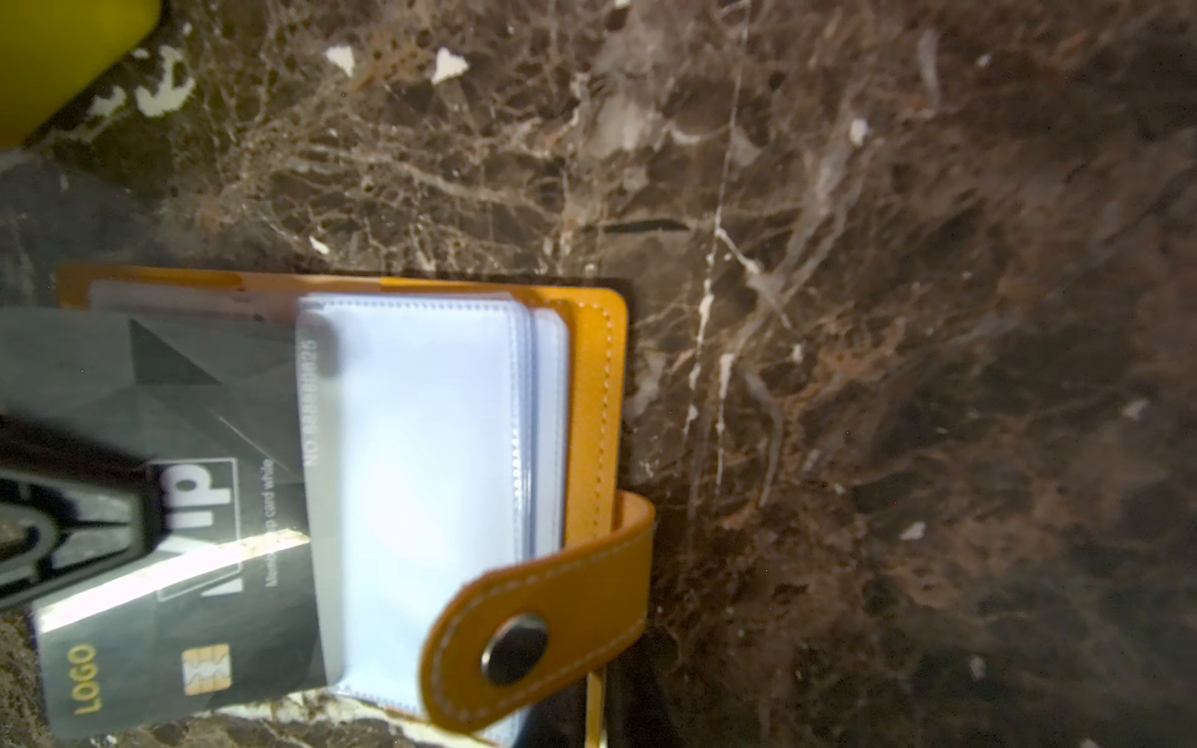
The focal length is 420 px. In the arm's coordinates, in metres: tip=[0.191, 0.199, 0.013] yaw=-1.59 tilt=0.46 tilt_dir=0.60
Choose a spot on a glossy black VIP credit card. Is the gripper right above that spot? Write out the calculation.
Glossy black VIP credit card: pixel (181, 415)
Spot straight below the gripper: (595, 616)
Offset right in the picture ≈ -0.084 m
Offset up in the picture ≈ 0.046 m
Picture right, in the arm's axes = (cos(yaw), sin(yaw)) = (cos(-1.59), sin(-1.59)) = (-0.019, -1.000)
Picture up, in the arm's axes = (-sin(yaw), cos(yaw)) = (1.000, -0.019)
Move = offset right × picture right + offset up × picture up = -0.084 × (-0.019, -1.000) + 0.046 × (1.000, -0.019) = (0.048, 0.083) m
Goal = tip + move = (0.191, 0.199) + (0.048, 0.083) = (0.239, 0.282) m
Distance to move = √(0.048² + 0.083²) = 0.096 m
Lined up (within 0.02 m)? 0.096 ≥ 0.02, so no
